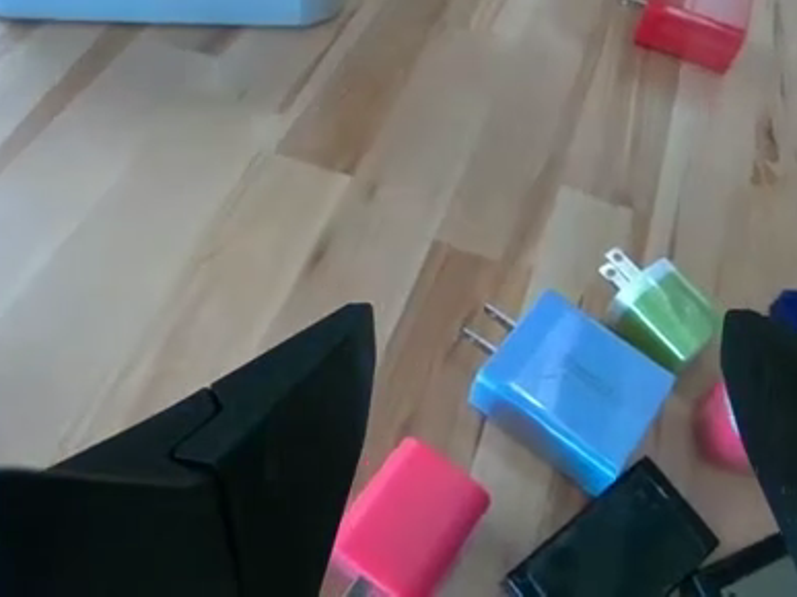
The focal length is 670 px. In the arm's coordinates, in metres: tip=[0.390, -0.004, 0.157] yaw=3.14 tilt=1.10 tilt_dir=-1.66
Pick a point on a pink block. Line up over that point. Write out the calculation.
Pink block: at (412, 505)
Going straight down, the gripper lands at: (462, 556)
Offset right in the picture ≈ -0.015 m
Offset up in the picture ≈ 0.012 m
Picture right, in the arm's axes = (cos(yaw), sin(yaw)) = (cos(3.14), sin(3.14)) = (-1.000, 0.002)
Picture up, in the arm's axes = (-sin(yaw), cos(yaw)) = (-0.002, -1.000)
Move = offset right * picture right + offset up * picture up = -0.015 * (-1.000, 0.002) + 0.012 * (-0.002, -1.000) = (0.015, -0.012) m
Goal = tip + move = (0.390, -0.004) + (0.015, -0.012) = (0.405, -0.016) m
Distance to move = sqrt(0.015^2 + (-0.012)^2) = 0.019 m
Already lined up (within 0.02 m)? 0.019 < 0.02, so yes
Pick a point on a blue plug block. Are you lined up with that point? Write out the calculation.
Blue plug block: at (575, 385)
Going straight down, the gripper lands at: (462, 556)
Offset right in the picture ≈ 0.037 m
Offset up in the picture ≈ 0.055 m
Picture right, in the arm's axes = (cos(yaw), sin(yaw)) = (cos(3.14), sin(3.14)) = (-1.000, 0.002)
Picture up, in the arm's axes = (-sin(yaw), cos(yaw)) = (-0.002, -1.000)
Move = offset right * picture right + offset up * picture up = 0.037 * (-1.000, 0.002) + 0.055 * (-0.002, -1.000) = (-0.037, -0.055) m
Goal = tip + move = (0.390, -0.004) + (-0.037, -0.055) = (0.353, -0.059) m
Distance to move = sqrt((-0.037)^2 + (-0.055)^2) = 0.066 m
Lined up (within 0.02 m)? 0.066 >= 0.02, so no
